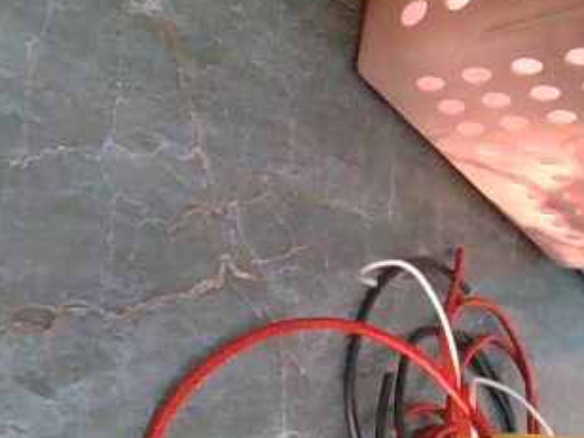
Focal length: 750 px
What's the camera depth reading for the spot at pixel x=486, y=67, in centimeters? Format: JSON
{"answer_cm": 22.8}
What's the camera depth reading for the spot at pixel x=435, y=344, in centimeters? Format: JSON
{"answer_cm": 27.8}
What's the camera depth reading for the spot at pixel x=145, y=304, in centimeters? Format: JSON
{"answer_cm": 17.3}
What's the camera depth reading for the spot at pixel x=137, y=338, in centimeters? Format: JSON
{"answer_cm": 17.0}
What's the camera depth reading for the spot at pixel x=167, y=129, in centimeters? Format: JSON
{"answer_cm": 18.4}
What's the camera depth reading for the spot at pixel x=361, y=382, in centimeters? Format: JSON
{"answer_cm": 24.2}
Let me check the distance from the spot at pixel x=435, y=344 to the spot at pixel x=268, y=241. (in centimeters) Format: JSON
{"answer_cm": 9.9}
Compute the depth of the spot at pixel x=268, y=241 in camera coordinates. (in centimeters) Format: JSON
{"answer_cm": 21.1}
